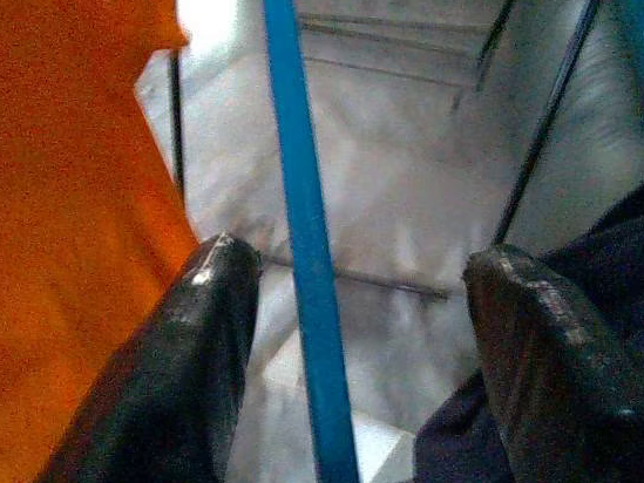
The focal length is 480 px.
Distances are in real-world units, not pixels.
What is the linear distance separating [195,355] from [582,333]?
0.053 m

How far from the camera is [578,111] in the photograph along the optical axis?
62.1 cm

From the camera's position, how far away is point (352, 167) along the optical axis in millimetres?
1033

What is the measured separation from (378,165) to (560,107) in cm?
43.4

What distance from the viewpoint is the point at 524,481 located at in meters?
0.074

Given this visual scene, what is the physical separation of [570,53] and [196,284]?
634 mm

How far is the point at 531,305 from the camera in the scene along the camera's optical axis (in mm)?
72

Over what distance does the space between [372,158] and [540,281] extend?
3.257 ft

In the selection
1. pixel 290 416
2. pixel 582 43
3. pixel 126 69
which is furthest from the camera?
pixel 290 416

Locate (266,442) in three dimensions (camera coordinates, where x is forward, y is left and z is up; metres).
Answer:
(0.723, 0.084, -0.307)

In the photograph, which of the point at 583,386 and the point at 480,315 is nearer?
the point at 583,386

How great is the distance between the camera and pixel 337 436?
0.311 ft

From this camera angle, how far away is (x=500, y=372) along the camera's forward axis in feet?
0.276

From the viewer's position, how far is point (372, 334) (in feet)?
2.728

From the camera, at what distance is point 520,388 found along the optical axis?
0.248ft

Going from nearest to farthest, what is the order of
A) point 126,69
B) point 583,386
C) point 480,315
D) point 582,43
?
1. point 583,386
2. point 480,315
3. point 126,69
4. point 582,43

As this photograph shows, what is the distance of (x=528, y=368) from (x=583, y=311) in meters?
0.012

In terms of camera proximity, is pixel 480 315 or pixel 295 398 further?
pixel 295 398

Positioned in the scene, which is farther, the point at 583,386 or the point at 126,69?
the point at 126,69

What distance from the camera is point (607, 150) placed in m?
0.553

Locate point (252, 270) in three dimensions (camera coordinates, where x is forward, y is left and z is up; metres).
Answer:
(0.096, 0.014, -0.006)

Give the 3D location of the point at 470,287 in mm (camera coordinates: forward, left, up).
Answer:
(100, -31, -10)
